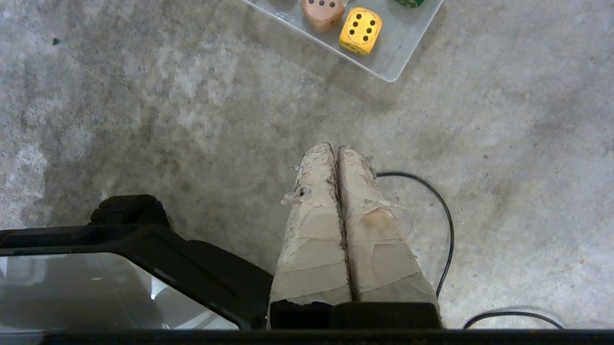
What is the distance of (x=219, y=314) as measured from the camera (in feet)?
1.12

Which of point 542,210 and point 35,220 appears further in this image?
point 35,220

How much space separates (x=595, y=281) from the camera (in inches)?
21.88

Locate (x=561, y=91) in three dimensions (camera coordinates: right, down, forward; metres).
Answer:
(0.406, -0.133, 0.485)

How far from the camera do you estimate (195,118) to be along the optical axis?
527mm

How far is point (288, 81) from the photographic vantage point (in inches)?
19.90

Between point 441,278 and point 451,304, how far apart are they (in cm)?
6.1

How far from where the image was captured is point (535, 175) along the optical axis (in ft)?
1.69

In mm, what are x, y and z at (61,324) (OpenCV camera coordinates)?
(-273, 167, 340)

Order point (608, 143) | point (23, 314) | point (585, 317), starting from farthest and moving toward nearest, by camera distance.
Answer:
point (585, 317)
point (608, 143)
point (23, 314)

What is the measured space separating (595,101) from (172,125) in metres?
0.70

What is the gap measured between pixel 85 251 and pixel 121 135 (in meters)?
0.29

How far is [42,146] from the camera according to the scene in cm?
55.5

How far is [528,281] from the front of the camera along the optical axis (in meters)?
0.56

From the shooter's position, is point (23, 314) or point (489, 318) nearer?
point (23, 314)

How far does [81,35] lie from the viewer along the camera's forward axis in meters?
0.51

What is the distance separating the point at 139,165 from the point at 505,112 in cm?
63.2
